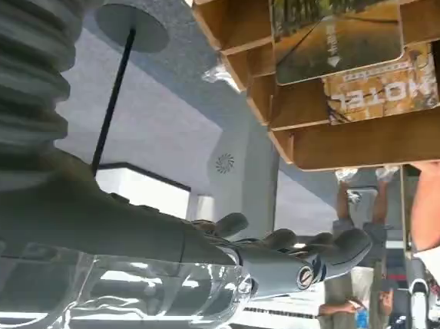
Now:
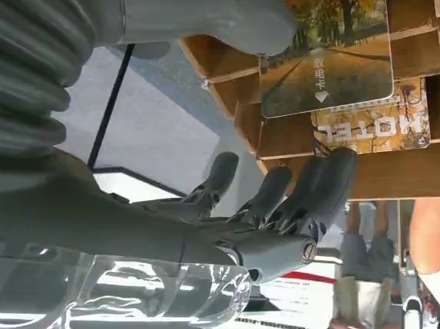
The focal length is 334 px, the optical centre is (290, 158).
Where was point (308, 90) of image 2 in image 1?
[321, 56]
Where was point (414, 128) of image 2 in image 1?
[422, 90]
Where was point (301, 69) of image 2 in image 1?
[313, 36]
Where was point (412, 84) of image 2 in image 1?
[419, 50]
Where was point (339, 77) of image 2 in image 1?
[350, 42]
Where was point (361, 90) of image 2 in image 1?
[371, 54]
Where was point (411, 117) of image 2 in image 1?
[419, 81]
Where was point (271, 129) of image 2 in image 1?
[281, 102]
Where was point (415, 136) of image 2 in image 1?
[423, 98]
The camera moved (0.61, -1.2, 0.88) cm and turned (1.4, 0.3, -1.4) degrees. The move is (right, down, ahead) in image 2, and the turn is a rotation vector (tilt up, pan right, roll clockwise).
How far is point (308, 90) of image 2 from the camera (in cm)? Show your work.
In image 1: (321, 56)
Lens distortion: small
With the camera's turn undone = (321, 56) rotated by (-1.4, -0.3, 1.4) degrees = (321, 66)
Disparity in y = 66 - 90 = -24 px
Pixels from centre = 66 - 158 = -92 px
Depth = (focal length · move down - pixels from centre · move ahead) / disparity = (334 · (-1.2) - (-92) · 0.88) / (-24) = (-400.8 - (-80.96)) / (-24) = -319.84 / (-24) = 13.3 cm
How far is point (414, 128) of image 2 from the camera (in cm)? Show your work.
In image 1: (422, 90)
Lens distortion: small
With the camera's turn undone = (422, 90) rotated by (-1.4, -0.3, 1.4) degrees = (421, 102)
Disparity in y = 102 - 128 = -26 px
Pixels from centre = 102 - 158 = -56 px
Depth = (focal length · move down - pixels from centre · move ahead) / disparity = (334 · (-1.2) - (-56) · 0.88) / (-26) = (-400.8 - (-49.28)) / (-26) = -351.52 / (-26) = 13.5 cm
